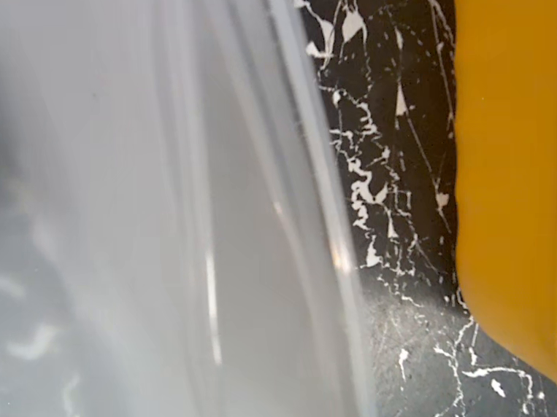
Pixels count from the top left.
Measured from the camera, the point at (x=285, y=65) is 17.6 cm away.
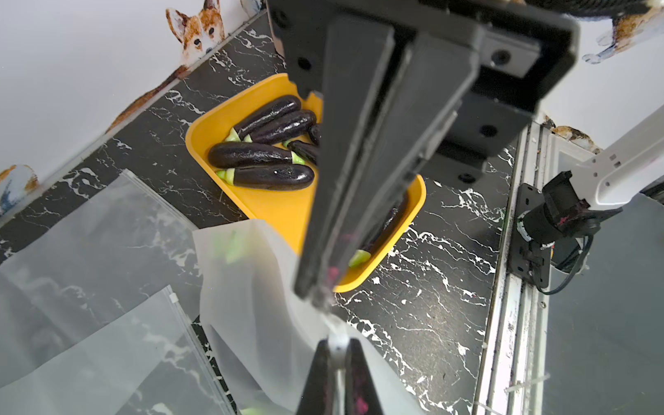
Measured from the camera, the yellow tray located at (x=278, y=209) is 46.2 cm away.
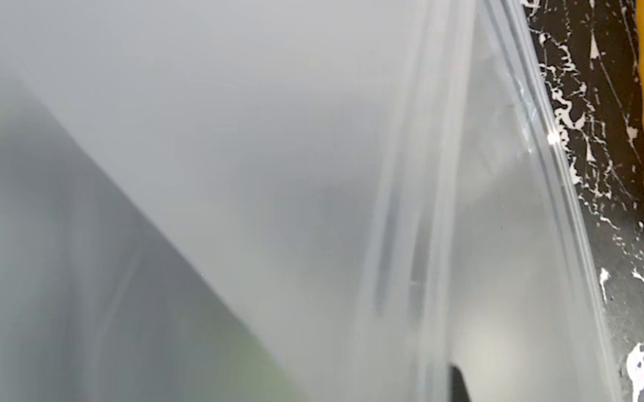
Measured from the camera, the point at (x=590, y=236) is 20.8 cm away.
